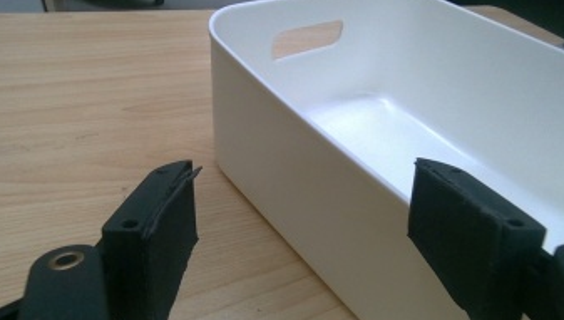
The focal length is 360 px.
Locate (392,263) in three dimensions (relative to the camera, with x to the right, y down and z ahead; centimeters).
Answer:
(4.0, 3.8, 13.3)

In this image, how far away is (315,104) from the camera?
0.988ft

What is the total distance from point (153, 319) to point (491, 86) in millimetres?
270

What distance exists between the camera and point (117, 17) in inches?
14.91

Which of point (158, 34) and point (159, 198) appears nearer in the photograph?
point (159, 198)

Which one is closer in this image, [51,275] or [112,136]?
[51,275]

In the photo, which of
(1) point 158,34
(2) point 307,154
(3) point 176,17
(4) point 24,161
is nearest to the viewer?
(2) point 307,154

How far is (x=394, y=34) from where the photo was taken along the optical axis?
0.290 meters

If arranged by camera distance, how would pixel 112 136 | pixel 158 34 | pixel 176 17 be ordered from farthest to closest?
pixel 176 17, pixel 158 34, pixel 112 136

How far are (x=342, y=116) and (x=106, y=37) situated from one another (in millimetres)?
237

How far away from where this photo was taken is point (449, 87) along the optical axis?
11.19 inches

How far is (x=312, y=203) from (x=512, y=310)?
10.5cm

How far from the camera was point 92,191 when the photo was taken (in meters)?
0.210

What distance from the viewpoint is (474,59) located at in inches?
10.37

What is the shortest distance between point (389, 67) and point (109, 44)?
0.256m

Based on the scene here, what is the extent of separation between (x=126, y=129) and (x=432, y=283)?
0.717 feet

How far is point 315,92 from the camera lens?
0.294 metres

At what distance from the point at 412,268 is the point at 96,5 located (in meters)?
1.986

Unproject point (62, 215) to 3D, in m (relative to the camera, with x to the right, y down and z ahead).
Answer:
(-0.122, 0.031, 0.195)

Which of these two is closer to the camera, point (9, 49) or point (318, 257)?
point (318, 257)

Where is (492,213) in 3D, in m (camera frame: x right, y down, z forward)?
(0.039, 0.010, 0.069)

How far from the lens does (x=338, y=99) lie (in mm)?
315

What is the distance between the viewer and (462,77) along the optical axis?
0.895 ft
